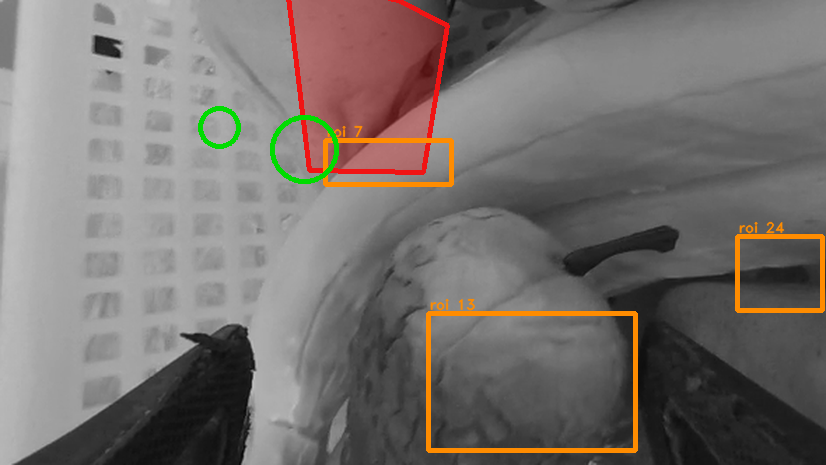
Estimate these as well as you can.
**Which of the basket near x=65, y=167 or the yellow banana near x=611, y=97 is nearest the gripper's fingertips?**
The yellow banana.

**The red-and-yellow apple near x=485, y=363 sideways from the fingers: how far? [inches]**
0.2 inches to the right.

